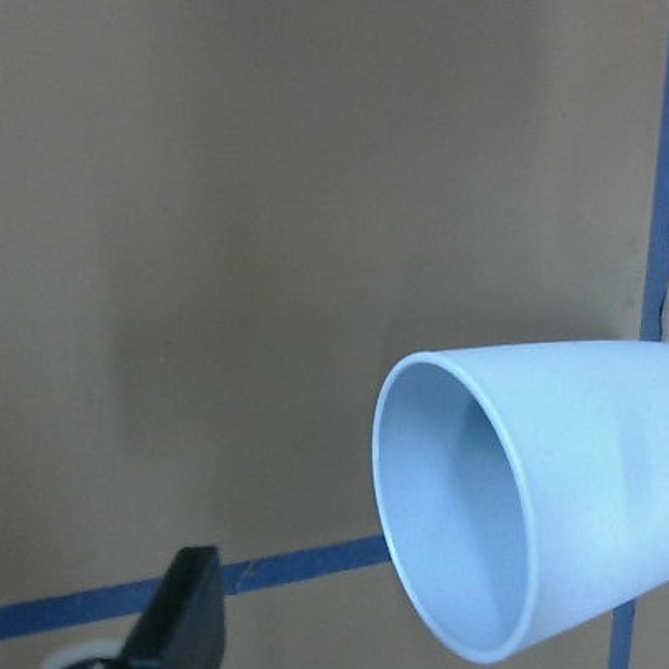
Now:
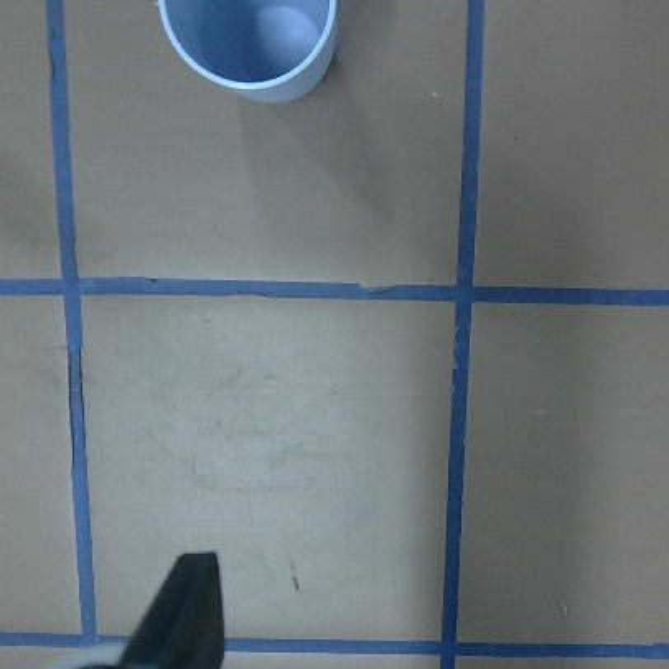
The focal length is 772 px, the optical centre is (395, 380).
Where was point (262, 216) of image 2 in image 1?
out of view
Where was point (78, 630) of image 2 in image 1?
out of view
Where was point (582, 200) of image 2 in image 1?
[124, 385]
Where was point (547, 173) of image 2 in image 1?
[30, 336]
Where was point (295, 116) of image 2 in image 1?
out of view
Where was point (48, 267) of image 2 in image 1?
out of view
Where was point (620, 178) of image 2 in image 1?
[204, 332]
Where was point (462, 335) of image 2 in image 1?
out of view
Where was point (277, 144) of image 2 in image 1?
out of view
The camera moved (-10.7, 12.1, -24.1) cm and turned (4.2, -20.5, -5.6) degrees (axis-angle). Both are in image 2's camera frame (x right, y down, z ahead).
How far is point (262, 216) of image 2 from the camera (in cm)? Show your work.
Same point in image 1: out of view, so can't triangulate
Depth by eye ~ 45.9 cm
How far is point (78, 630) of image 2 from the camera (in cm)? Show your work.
Same point in image 1: out of view, so can't triangulate
Depth by eye ~ 51.0 cm
